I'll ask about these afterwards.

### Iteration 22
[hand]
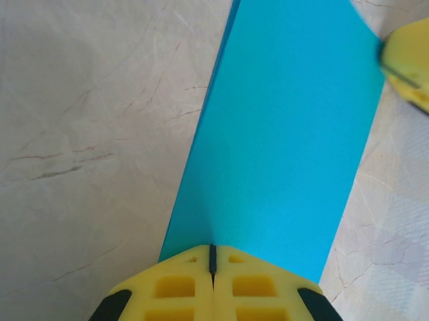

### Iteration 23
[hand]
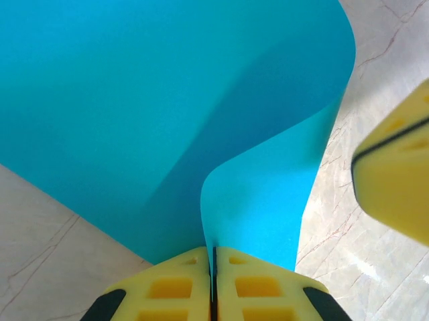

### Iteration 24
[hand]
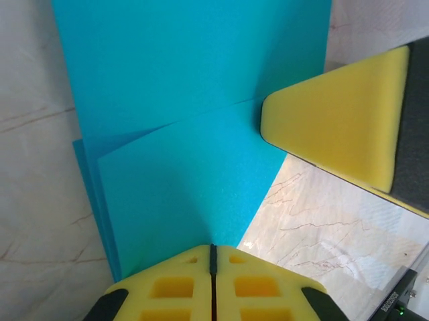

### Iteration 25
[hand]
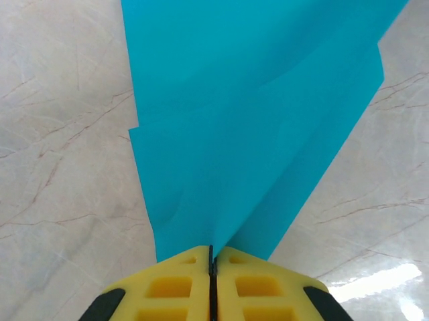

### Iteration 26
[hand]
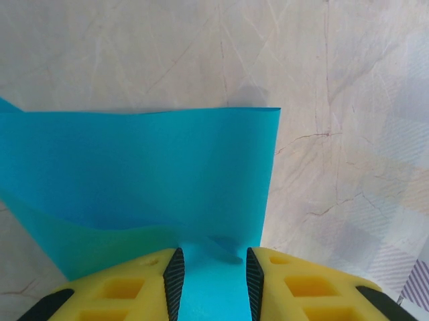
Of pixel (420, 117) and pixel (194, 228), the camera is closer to pixel (194, 228).
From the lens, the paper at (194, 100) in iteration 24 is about 7.3 cm away.
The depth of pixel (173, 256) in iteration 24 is 8.2 cm.
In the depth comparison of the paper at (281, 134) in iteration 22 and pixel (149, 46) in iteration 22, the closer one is pixel (149, 46) in iteration 22.
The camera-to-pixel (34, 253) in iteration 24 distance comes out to 5.7 cm.
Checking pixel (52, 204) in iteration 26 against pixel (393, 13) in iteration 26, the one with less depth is pixel (52, 204) in iteration 26.
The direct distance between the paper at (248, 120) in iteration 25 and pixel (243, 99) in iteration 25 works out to 0.9 cm.
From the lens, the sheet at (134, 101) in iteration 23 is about 7.0 cm away.
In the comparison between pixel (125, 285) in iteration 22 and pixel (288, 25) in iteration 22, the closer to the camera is pixel (125, 285) in iteration 22.
